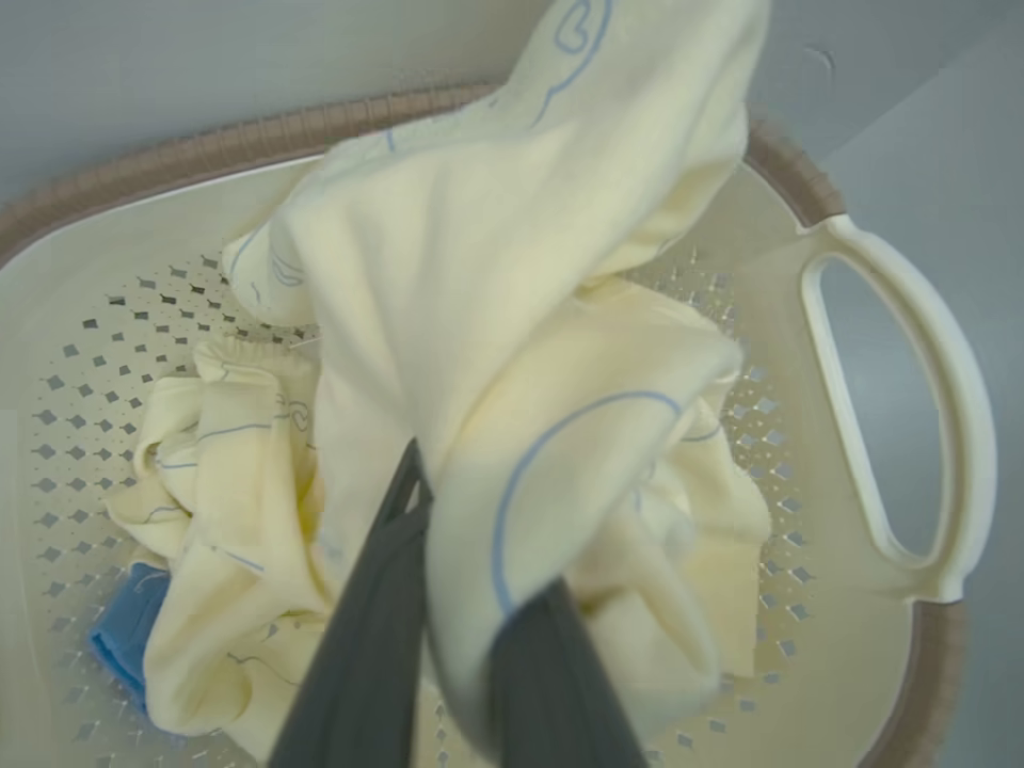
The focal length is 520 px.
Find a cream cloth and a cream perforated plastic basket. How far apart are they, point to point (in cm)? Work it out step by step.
Cream cloth: at (221, 494), depth ≈ 19.6 cm
Cream perforated plastic basket: at (74, 297), depth ≈ 18.0 cm
Difference across the image ≈ 8.6 cm
Depth difference = 19.6 - 18.0 = 1.6 cm
Distance = √(difference across the image² + depth difference²) = √(8.6² + 1.6²) = 8.7 cm
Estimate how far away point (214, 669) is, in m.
0.191
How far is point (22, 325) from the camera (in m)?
0.173
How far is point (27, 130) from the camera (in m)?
0.130
